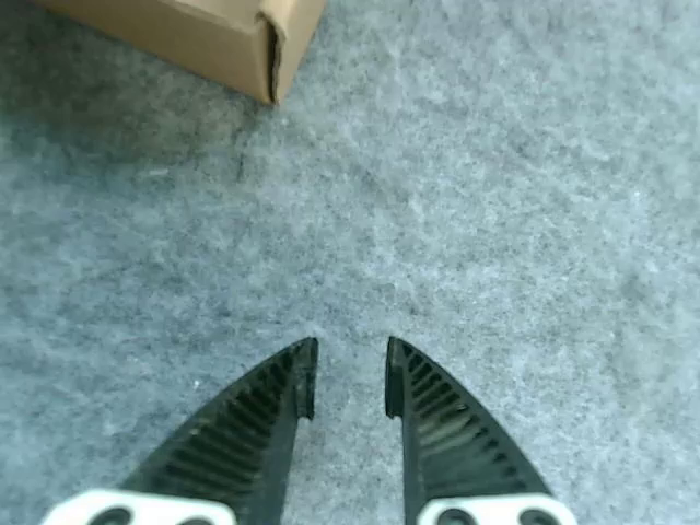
**Estimate the camera's range to point [590, 162]. Give it in centimetres. Tell me briefly.**
The distance between the lens and point [590, 162] is 15.0 cm.

**Can you tell how far point [555, 242] is from the camera? Give it in centimetres. Tell me briefly.**
The distance from the camera to point [555, 242] is 14.6 cm.

**Estimate the camera's range to point [210, 210]. Give it in centimetres. Tell me briefly.**
From the lens, point [210, 210] is about 13.2 cm away.

**Give the depth of point [95, 378] relative to the camera. Give it in centimetres. Tell me briefly.**
The scene depth at point [95, 378] is 12.4 cm.

